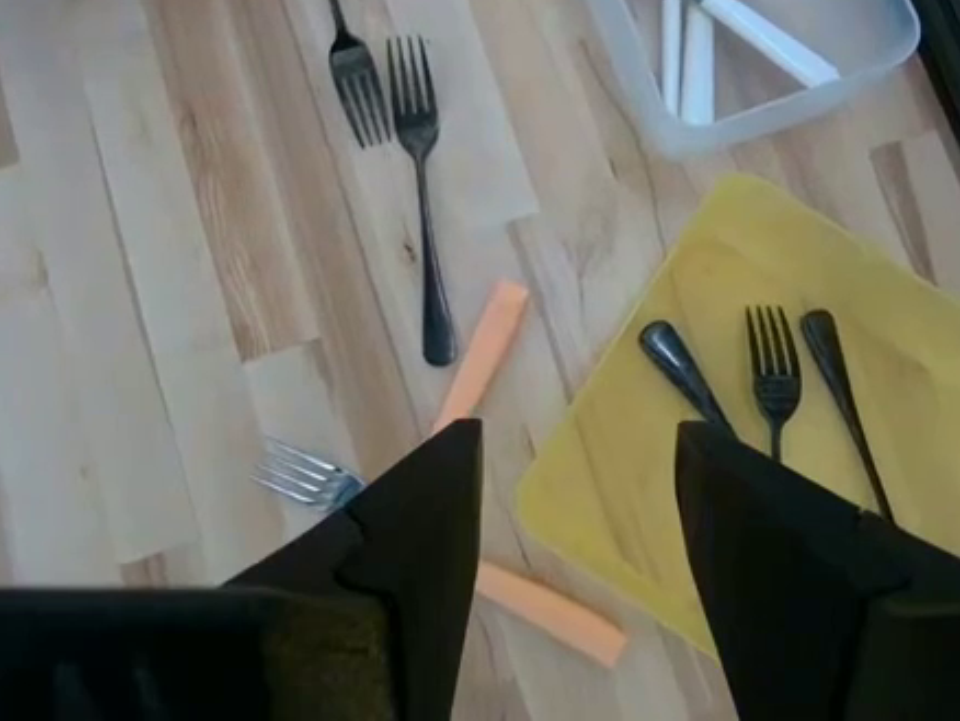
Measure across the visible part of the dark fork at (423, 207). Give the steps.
Physical size ≈ 18.2 cm
Opposite edges: (409, 39), (437, 364)
Apparent size = √((437 − 409)² + (364 − 39)²) = 326 px
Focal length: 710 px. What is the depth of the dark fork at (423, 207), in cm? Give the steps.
Depth = focal length × physical size ÷ apparent size = 710 × 18.2 ÷ 326 = 39.6 cm
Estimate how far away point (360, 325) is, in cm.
37.0
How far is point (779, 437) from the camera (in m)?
0.353
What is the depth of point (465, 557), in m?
0.089
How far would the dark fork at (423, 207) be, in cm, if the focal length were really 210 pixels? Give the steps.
Depth = focal length × physical size ÷ apparent size = 210 × 18.2 ÷ 326 = 11.7 cm
